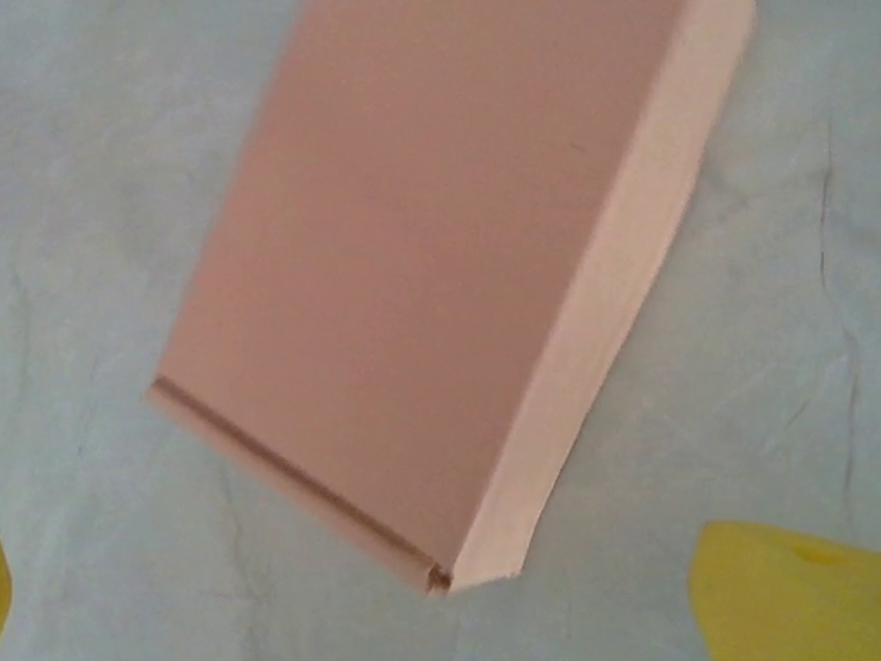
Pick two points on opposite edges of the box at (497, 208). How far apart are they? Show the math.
True size ≈ 11.2 cm
Endpoints: (258, 112), (657, 273)
Size in pixels = √((657 - 258)² + (273 - 112)²) = 430 px
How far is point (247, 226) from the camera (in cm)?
18.4
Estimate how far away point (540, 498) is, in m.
0.164
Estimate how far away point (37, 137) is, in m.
0.339
